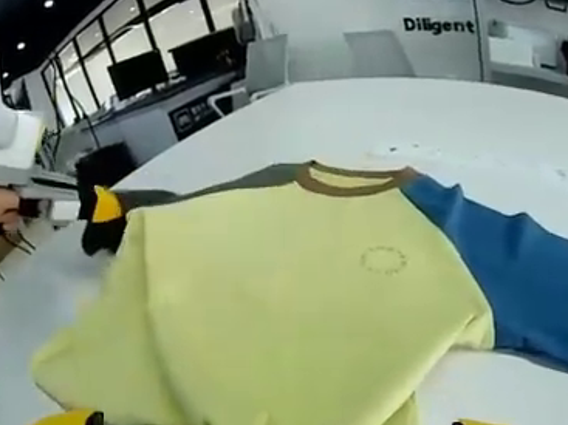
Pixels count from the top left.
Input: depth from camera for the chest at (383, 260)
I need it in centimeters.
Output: 23.0cm.
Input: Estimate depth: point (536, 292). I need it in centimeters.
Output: 16.9cm.
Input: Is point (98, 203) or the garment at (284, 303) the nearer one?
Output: The garment at (284, 303).
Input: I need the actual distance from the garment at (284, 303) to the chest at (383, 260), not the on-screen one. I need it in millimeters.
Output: 79mm.
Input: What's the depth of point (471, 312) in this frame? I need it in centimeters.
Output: 16.2cm.
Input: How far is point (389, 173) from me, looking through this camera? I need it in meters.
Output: 0.343m.
